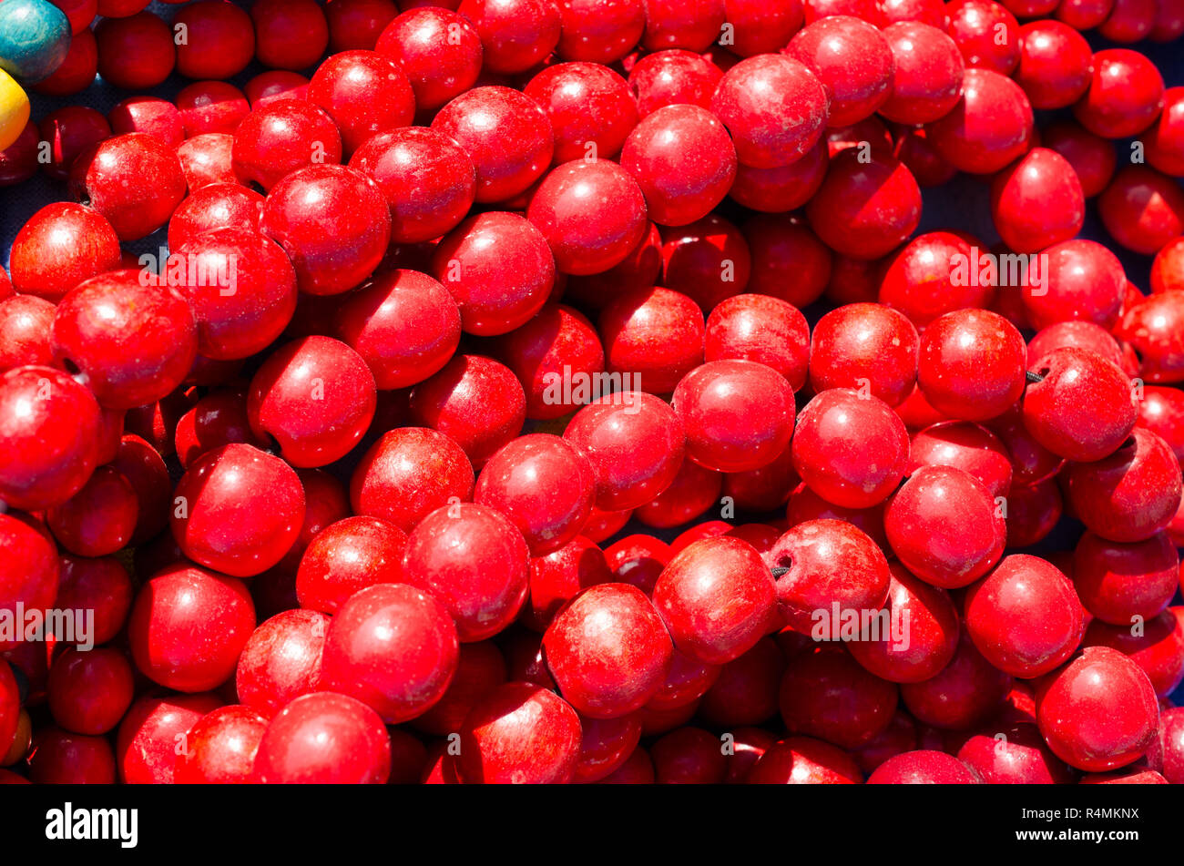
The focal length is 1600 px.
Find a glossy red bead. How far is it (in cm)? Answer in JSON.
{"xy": [470, 566], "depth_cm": 21.7}
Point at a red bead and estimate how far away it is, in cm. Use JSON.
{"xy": [126, 339], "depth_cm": 21.4}
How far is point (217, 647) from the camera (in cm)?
22.8
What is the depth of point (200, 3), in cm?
27.1
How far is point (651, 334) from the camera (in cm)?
26.0
